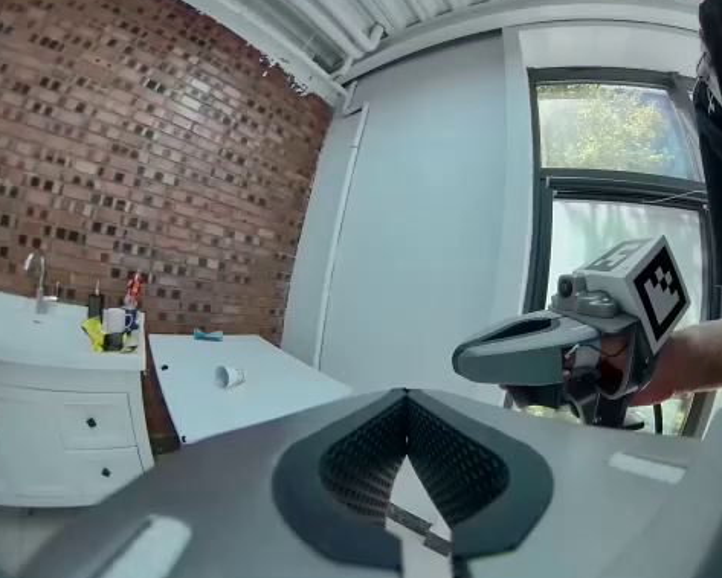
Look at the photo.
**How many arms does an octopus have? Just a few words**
Eight arms

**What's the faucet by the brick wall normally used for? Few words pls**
Running water for washing

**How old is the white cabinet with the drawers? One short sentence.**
I can't tell its age from the photo.

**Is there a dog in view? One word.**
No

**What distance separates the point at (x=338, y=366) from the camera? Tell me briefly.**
It's 1.22 m away.

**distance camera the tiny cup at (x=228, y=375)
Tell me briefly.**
Approximately 0.67 m.

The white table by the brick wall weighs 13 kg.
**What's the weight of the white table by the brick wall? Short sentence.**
The white table weighs 13 kg.

